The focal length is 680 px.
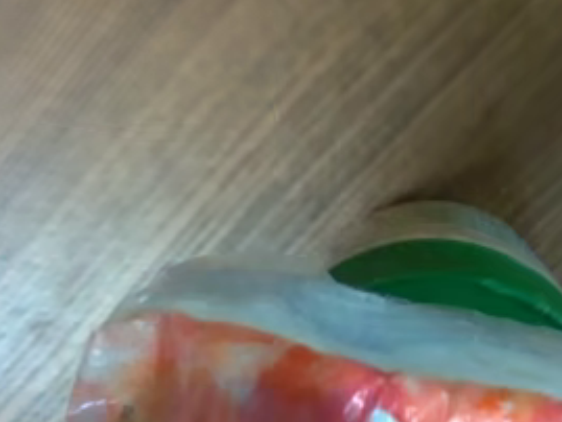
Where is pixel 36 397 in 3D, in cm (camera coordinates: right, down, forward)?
(-7.3, 5.7, 22.1)

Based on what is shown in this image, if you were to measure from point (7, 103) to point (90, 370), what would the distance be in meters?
0.154

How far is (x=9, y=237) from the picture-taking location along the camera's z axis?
0.706 ft

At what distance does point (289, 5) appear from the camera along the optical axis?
0.610ft

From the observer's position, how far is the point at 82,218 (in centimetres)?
20.9

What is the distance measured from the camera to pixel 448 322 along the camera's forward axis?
3.00 inches

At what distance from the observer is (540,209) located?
0.177 metres

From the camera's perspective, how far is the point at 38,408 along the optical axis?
0.727 ft

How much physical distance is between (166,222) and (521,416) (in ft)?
0.499

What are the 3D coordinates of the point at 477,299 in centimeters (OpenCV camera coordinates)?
(3.1, 1.4, 10.2)

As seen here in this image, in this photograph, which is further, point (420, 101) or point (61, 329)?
point (61, 329)

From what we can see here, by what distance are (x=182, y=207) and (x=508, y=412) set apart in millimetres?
149

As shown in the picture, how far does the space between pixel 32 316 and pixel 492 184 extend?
0.462 feet

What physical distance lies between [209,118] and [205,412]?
13.6cm

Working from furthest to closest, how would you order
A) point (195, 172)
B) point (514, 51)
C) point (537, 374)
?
point (195, 172)
point (514, 51)
point (537, 374)

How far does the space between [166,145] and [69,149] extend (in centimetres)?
2.8

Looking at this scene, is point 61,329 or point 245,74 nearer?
point 245,74

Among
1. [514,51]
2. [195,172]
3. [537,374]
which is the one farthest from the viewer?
[195,172]

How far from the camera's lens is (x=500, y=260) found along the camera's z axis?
11.7cm

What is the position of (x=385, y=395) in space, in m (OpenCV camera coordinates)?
(0.010, 0.018, 0.064)

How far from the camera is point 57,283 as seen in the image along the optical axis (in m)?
0.214

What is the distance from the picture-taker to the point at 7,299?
21.9 centimetres

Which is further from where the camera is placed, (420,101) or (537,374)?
(420,101)
